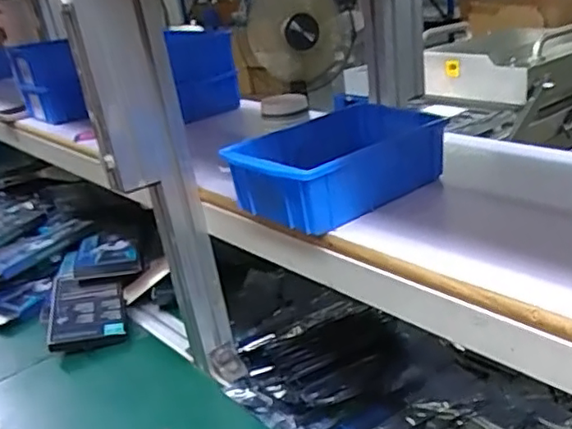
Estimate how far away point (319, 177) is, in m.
0.585
